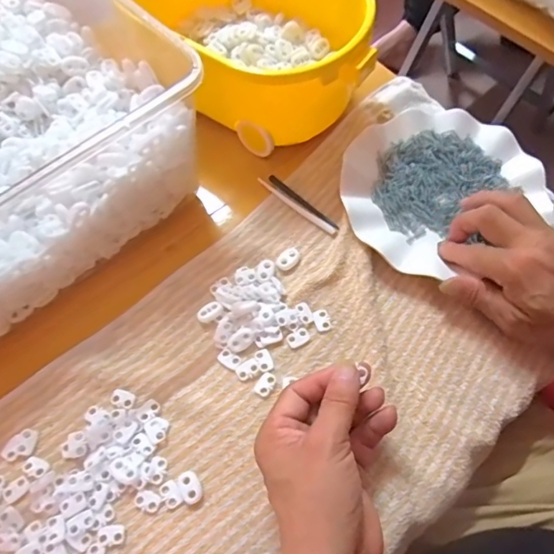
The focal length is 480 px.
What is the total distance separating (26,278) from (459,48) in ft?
3.73

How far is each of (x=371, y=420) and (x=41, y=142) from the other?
0.33 m

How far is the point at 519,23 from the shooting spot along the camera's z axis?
57.0 cm

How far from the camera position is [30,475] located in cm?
35.0

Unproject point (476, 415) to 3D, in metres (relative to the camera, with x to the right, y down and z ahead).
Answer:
(0.154, 0.107, 0.356)

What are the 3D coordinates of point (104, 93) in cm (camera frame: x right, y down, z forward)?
(-13.9, -14.8, 41.1)

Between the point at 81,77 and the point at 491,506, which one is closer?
the point at 491,506

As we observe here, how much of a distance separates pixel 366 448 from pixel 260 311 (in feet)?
0.45

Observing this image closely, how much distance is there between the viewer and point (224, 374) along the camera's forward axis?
1.250 feet

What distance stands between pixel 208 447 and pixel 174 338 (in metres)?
0.09

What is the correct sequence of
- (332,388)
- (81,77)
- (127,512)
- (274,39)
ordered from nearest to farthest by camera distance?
1. (332,388)
2. (127,512)
3. (81,77)
4. (274,39)

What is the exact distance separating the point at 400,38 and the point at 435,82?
144 mm

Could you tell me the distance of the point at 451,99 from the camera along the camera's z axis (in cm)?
125.0

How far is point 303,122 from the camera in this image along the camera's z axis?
473 mm

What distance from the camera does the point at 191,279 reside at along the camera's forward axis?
0.43 meters

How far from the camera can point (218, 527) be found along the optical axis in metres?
0.33

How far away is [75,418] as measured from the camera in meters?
0.37

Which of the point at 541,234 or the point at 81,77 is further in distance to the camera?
the point at 81,77

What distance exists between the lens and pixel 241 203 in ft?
1.93

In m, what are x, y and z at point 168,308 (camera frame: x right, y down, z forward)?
(-0.091, 0.028, 0.414)

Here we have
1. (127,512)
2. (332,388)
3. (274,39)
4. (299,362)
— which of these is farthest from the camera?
(274,39)

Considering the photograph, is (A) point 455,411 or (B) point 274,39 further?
(B) point 274,39

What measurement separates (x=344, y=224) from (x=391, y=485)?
0.22m
